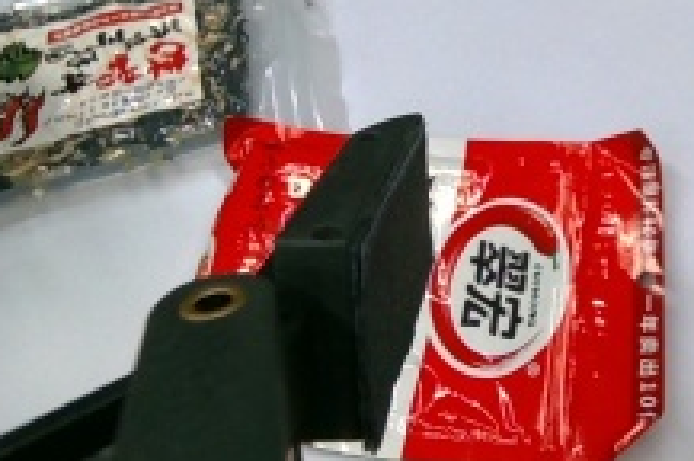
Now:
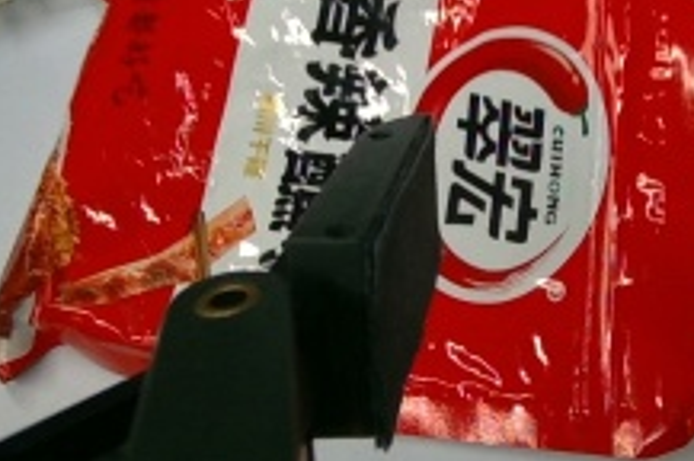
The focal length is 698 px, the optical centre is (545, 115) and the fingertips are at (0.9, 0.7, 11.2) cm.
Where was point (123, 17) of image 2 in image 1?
[252, 178]
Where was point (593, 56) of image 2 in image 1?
[562, 218]
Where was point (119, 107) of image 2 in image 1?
[249, 237]
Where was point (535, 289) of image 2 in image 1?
[520, 369]
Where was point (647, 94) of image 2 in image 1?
[596, 244]
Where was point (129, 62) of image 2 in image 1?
[256, 208]
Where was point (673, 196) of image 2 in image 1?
[609, 309]
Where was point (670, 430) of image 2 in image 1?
[602, 455]
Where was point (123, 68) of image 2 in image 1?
[252, 212]
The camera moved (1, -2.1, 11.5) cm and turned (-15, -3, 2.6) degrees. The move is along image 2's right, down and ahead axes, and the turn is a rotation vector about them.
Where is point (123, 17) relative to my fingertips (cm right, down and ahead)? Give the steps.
Same point in image 1: (252, 178)
Lens distortion: small
Corrected for the turn = (252, 178) rotated by (15, 3, -2.6) degrees = (291, 7)
Disparity in x = 291 - 123 = 168 px
Pixels from centre = 291 - 545 = -254 px
Depth = (focal length * move right - pixels from centre * move ahead) / disparity = (698 * 1 - (-254) * 11.5) / 168 = (698 - (-2921)) / 168 = 3619 / 168 = 21.5 cm
Right of the camera = (x - centre x) * depth / focal length = (123 - 545) * 21.5 / 698 = -13.0 cm
Down from the camera = (y - centre y) * depth / focal length = (17 - 115) * 21.5 / 698 = -3.0 cm
Offset = (right, down, depth) - fingertips = (-13.0, -3.0, 21.5) - (0.9, 0.7, 11.2) = (-13.9, -3.7, 10.3) cm
Is that point where the fingertips would close? no
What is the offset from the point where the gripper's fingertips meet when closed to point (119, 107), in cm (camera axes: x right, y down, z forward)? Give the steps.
Same point in image 1: (249, 237)
Lens distortion: small
Corrected for the turn = (249, 237) rotated by (15, 3, -2.6) degrees = (296, 64)
Disparity in x = 296 - 119 = 177 px
Pixels from centre = 296 - 545 = -249 px
Depth = (focal length * move right - pixels from centre * move ahead) / disparity = (698 * 1 - (-249) * 11.5) / 177 = (698 - (-2863.5)) / 177 = 3561.5 / 177 = 20.1 cm
Right of the camera = (x - centre x) * depth / focal length = (119 - 545) * 20.1 / 698 = -12.3 cm
Down from the camera = (y - centre y) * depth / focal length = (107 - 115) * 20.1 / 698 = -0.2 cm
Offset = (right, down, depth) - fingertips = (-12.3, -0.2, 20.1) - (0.9, 0.7, 11.2) = (-13.2, -0.9, 8.9) cm
Is that point where the fingertips would close? no
